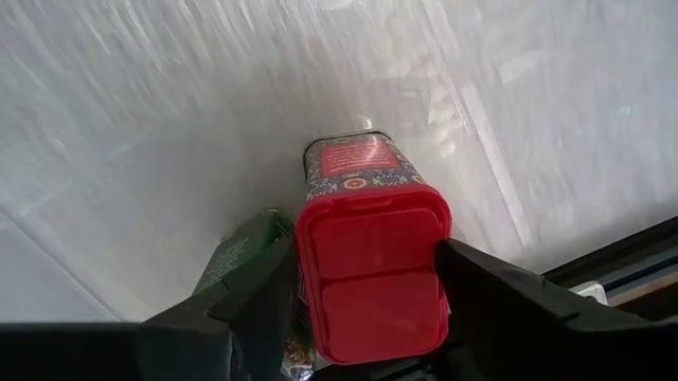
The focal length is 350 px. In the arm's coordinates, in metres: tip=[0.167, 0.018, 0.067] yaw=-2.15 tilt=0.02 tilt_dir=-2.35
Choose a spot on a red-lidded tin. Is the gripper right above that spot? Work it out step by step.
Red-lidded tin: at (371, 265)
Where the gripper would land: (372, 251)
Offset right in the picture ≈ -0.002 m
Offset up in the picture ≈ 0.000 m
Picture right, in the arm's axes = (cos(yaw), sin(yaw)) = (cos(-2.15), sin(-2.15)) = (-0.547, -0.837)
Picture up, in the arm's axes = (-sin(yaw), cos(yaw)) = (0.837, -0.547)
Move = offset right × picture right + offset up × picture up = -0.002 × (-0.547, -0.837) + 0.000 × (0.837, -0.547) = (0.001, 0.002) m
Goal = tip + move = (0.167, 0.018) + (0.001, 0.002) = (0.168, 0.020) m
Length of the move = √(0.001² + 0.002²) = 0.002 m
Lined up (within 0.02 m)? 0.002 < 0.02, so yes
